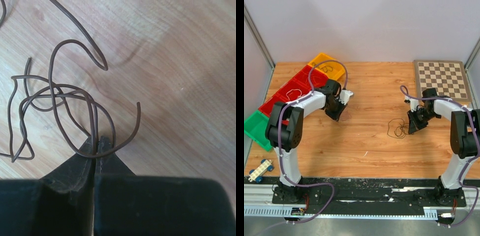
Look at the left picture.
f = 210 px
(1) Does the spot at pixel (22, 76) lie farther from the camera than the spot at pixel (171, 51)? (yes/no)
Solution: Yes
(2) What distance separates the spot at pixel (22, 76) from the spot at pixel (147, 142)?
Solution: 10.1 centimetres
(3) Tell me how far into the scene the spot at pixel (111, 17) sits, measured from the camera.
Solution: 11.0 centimetres
(4) distance from camera to the spot at pixel (147, 142)?
Solution: 13.9 centimetres
